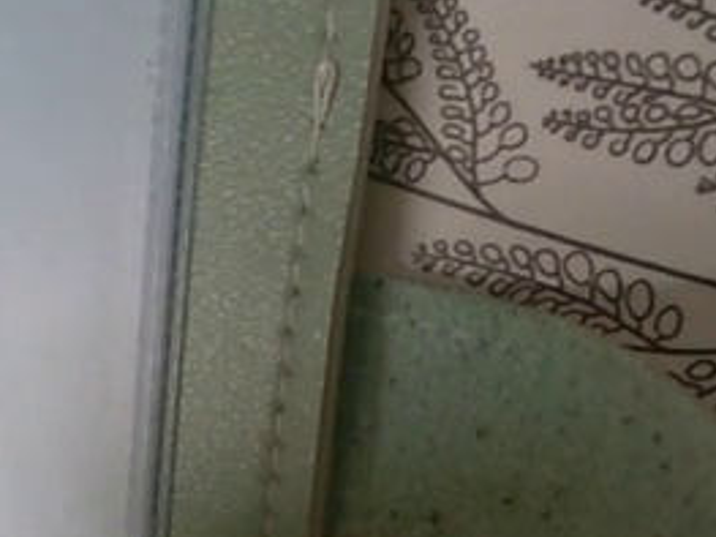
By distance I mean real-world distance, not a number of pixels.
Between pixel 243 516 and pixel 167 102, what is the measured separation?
0.107 feet

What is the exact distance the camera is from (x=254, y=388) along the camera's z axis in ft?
0.267

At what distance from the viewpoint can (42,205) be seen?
0.083 m

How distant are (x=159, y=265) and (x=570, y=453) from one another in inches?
1.31

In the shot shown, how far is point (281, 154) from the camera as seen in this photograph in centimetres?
7.8

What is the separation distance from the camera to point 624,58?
74 mm

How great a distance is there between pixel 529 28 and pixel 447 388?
26 millimetres

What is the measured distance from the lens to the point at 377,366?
81 millimetres

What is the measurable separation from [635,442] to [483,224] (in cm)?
1.8

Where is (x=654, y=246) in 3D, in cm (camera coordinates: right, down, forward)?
(2.0, -0.1, 7.5)

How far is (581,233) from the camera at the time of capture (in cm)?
7.6

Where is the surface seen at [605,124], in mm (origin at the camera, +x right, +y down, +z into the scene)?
(16, -10, 75)

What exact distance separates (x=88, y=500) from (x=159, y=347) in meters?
0.016

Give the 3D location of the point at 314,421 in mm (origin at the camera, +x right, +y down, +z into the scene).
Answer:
(-3, 12, 80)

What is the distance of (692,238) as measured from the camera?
74 mm

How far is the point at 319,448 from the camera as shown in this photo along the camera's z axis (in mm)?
81

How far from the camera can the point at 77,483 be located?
8.7 centimetres

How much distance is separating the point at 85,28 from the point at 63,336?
0.080 feet
